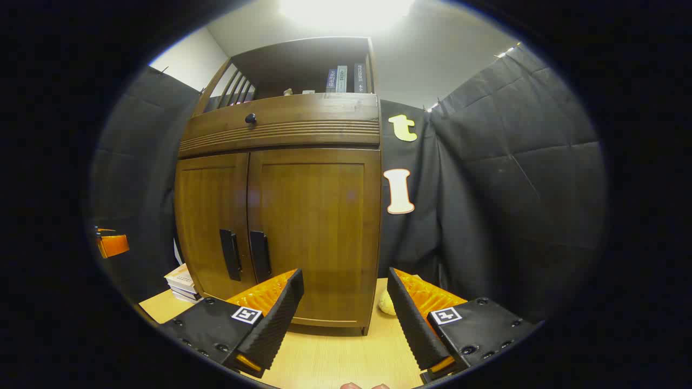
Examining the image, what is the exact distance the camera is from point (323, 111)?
0.33 meters

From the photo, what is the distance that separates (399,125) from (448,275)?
3.924 ft

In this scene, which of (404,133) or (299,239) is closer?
(299,239)

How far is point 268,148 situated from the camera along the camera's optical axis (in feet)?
1.08

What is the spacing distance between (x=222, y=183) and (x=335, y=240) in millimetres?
301

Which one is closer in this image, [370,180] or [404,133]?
[370,180]

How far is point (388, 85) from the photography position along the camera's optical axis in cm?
113.6

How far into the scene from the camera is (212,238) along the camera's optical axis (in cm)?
33.4

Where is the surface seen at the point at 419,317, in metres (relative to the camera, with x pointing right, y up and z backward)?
(0.040, -0.075, -0.068)

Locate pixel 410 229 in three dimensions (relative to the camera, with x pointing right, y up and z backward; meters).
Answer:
(0.409, -0.223, -1.045)

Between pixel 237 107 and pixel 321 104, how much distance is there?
0.757 ft

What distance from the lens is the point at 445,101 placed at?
883 mm

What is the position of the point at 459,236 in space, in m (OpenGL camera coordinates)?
(0.634, -0.245, -0.811)

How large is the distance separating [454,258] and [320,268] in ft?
2.80

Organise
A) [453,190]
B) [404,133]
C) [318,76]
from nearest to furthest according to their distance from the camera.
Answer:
[318,76] < [453,190] < [404,133]

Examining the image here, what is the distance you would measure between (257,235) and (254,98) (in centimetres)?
89.1

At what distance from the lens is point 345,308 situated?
35.3 centimetres

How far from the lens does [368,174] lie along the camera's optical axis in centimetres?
32.8

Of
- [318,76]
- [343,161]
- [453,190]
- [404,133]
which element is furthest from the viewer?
[404,133]

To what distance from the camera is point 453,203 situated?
88.0 cm

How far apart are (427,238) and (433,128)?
35.37 inches

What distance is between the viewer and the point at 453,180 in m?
0.90
